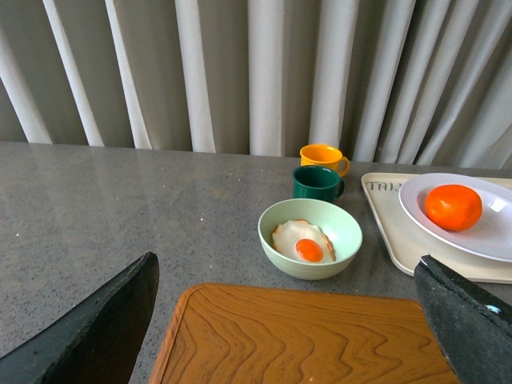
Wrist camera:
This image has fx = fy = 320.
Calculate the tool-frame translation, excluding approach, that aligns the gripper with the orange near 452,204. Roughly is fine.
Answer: right 274 mm, down 167 mm
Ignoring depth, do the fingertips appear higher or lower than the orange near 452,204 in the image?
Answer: lower
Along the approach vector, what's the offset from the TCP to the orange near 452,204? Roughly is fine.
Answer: roughly 310 mm
